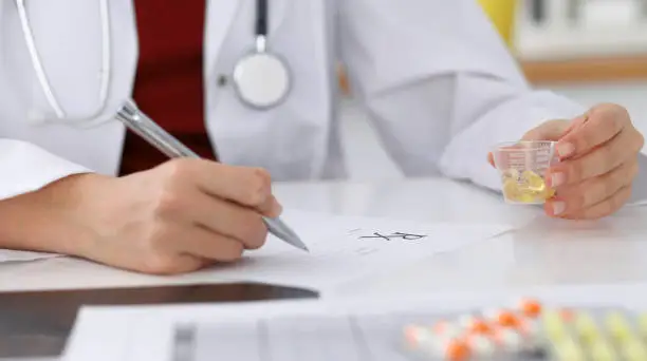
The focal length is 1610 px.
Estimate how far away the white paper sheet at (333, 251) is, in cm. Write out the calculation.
Edges: (192, 275), (510, 226)
Real size ≈ 19.6 cm
Size in pixels = sqrt((510 - 192)^2 + (275 - 226)^2) = 322 px
Depth = focal length * real size / size in pixels = 1610 * 19.6 / 322 = 98.0 cm
